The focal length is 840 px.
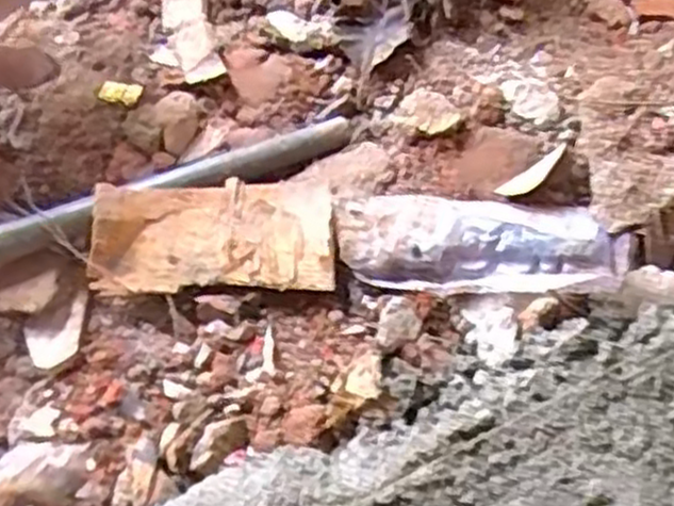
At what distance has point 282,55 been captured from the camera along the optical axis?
0.58 metres

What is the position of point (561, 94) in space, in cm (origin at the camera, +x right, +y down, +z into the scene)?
(14.9, -10.5, 54.1)

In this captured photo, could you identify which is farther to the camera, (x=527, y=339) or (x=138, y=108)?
(x=138, y=108)

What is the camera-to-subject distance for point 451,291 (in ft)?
1.65

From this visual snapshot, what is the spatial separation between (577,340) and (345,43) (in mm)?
254

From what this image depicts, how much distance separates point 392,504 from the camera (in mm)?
426

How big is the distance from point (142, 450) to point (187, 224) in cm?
13.1

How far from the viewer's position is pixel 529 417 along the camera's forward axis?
1.420 feet

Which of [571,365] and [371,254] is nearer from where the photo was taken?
[571,365]

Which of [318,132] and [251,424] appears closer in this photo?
[251,424]

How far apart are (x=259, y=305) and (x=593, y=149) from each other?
0.23 m

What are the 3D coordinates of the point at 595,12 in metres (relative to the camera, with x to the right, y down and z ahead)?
(0.187, -0.174, 0.585)

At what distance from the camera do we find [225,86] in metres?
0.57

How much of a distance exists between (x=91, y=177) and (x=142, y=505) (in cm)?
20.9

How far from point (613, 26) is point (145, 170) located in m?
0.34

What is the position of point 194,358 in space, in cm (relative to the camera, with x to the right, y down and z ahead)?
(-8.1, 6.0, 50.5)

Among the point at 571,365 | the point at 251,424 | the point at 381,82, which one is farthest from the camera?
the point at 381,82

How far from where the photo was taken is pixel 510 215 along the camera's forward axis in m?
0.50

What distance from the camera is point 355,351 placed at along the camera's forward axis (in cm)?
50.1

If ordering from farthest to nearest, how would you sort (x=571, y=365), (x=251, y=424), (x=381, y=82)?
(x=381, y=82) → (x=251, y=424) → (x=571, y=365)

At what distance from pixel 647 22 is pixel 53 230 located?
1.379ft

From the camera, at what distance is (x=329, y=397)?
0.48 m

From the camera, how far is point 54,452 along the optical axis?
491 millimetres
